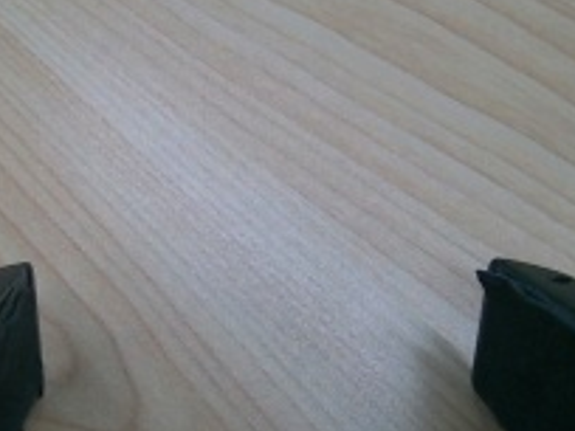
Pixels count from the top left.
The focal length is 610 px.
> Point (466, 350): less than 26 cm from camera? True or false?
True
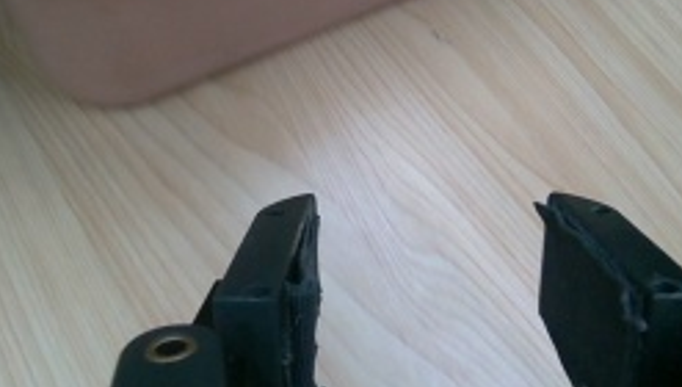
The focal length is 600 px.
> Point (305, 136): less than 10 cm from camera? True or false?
False
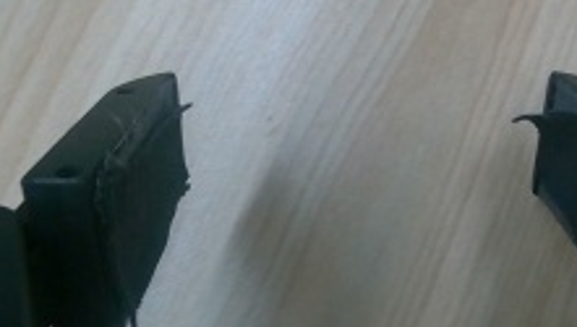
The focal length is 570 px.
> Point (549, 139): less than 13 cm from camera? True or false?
True
